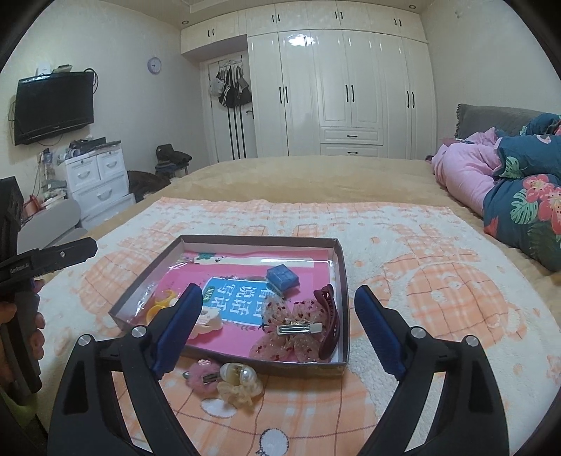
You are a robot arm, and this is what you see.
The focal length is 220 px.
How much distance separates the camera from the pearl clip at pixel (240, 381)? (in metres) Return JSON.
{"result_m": 0.152}
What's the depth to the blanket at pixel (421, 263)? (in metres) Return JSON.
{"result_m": 0.311}
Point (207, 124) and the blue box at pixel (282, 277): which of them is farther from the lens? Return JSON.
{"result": "point (207, 124)"}
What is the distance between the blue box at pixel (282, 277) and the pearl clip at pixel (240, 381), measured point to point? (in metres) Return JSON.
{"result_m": 0.158}
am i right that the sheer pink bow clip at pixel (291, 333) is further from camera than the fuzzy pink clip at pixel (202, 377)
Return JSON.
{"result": true}
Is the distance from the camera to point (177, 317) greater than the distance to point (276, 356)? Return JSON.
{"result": false}
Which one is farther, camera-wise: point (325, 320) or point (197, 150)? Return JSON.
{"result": "point (197, 150)"}
